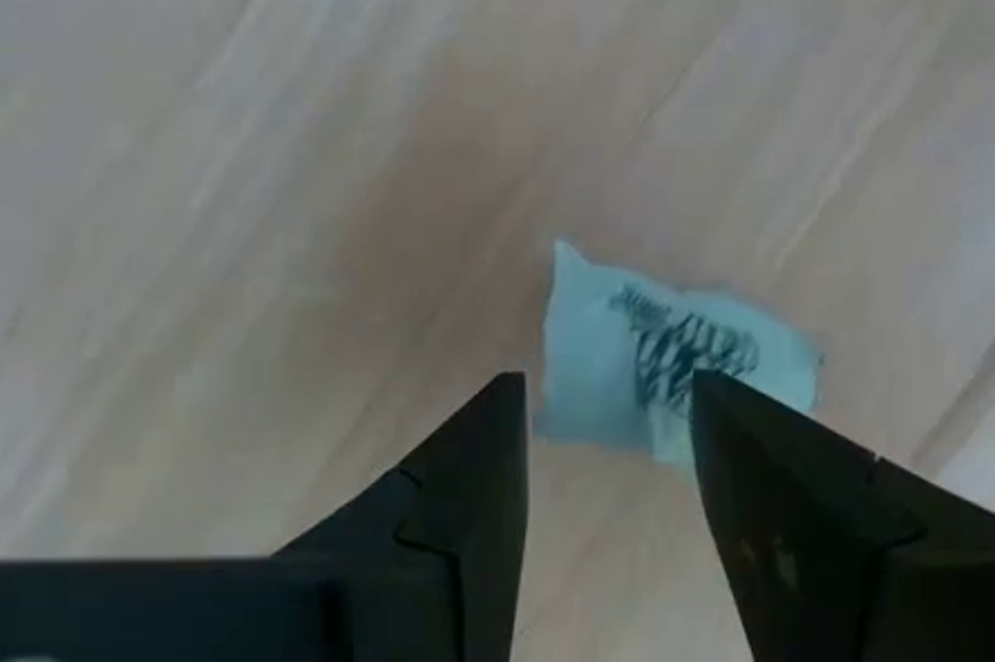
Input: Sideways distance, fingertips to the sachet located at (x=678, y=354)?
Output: 1.1 cm to the right
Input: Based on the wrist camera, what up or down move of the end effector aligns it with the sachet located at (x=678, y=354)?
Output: 0.5 cm up
